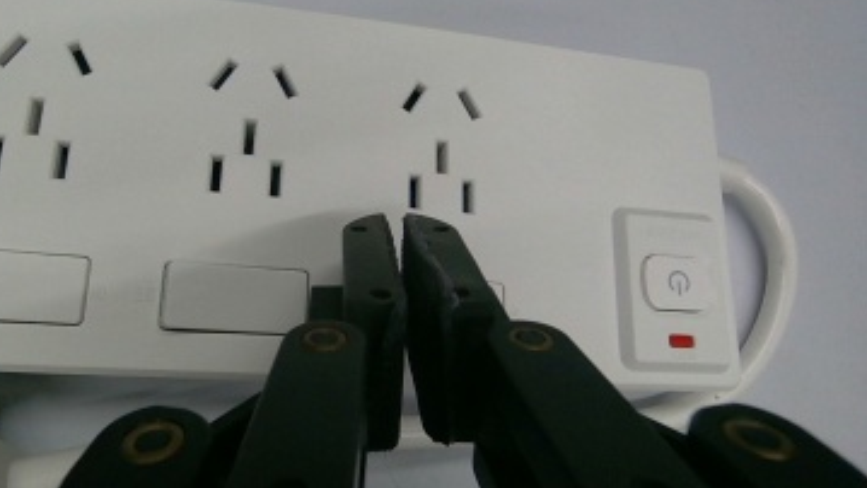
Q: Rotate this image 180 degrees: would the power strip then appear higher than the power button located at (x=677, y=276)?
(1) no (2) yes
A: (1) no
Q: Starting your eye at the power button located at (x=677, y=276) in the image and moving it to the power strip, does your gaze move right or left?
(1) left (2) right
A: (1) left
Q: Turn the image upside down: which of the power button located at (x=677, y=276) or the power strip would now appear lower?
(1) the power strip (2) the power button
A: (1) the power strip
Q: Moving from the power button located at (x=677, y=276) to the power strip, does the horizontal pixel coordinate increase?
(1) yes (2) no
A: (2) no
